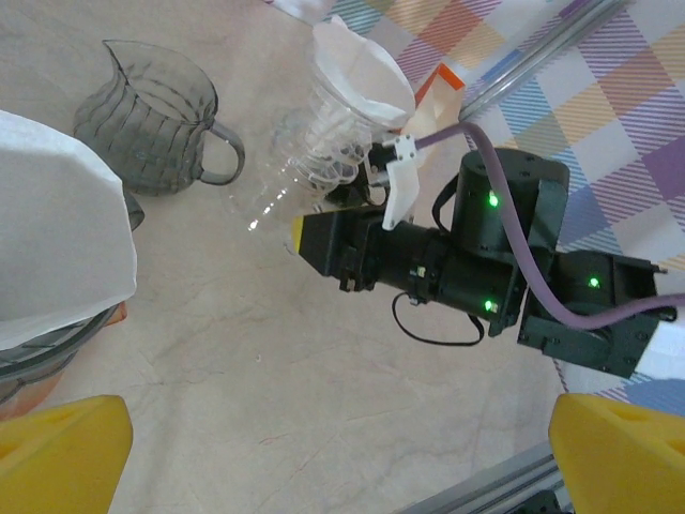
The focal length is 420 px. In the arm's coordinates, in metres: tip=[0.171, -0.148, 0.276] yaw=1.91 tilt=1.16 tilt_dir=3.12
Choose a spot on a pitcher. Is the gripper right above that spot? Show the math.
Pitcher: pixel (150, 114)
Where the gripper would land: (76, 492)
Gap right in the picture ≈ -0.041 m (as if seen from straight overhead; perspective puts the point's pixel right of the landing spot)
Gap up in the picture ≈ 0.241 m
Picture right, in the arm's axes = (cos(yaw), sin(yaw)) = (cos(1.91), sin(1.91)) = (-0.333, 0.943)
Picture up, in the arm's axes = (-sin(yaw), cos(yaw)) = (-0.943, -0.333)
Move = gap right × picture right + gap up × picture up = -0.041 × (-0.333, 0.943) + 0.241 × (-0.943, -0.333) = (-0.214, -0.119) m
Goal = tip + move = (0.171, -0.148) + (-0.214, -0.119) = (-0.043, -0.267) m
Distance to move = √((-0.214)² + (-0.119)²) = 0.245 m
Lined up (within 0.02 m)? 0.245 ≥ 0.02, so no
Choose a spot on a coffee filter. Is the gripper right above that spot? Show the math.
Coffee filter: pixel (359, 71)
Where the gripper would land: (76, 492)
Gap right in the picture ≈ 0.087 m
Gap up in the picture ≈ 0.307 m
Picture right, in the arm's axes = (cos(yaw), sin(yaw)) = (cos(1.91), sin(1.91)) = (-0.333, 0.943)
Picture up, in the arm's axes = (-sin(yaw), cos(yaw)) = (-0.943, -0.333)
Move = gap right × picture right + gap up × picture up = 0.087 × (-0.333, 0.943) + 0.307 × (-0.943, -0.333) = (-0.318, -0.020) m
Goal = tip + move = (0.171, -0.148) + (-0.318, -0.020) = (-0.147, -0.168) m
Distance to move = √((-0.318)² + (-0.020)²) = 0.319 m
Lined up (within 0.02 m)? 0.319 ≥ 0.02, so no
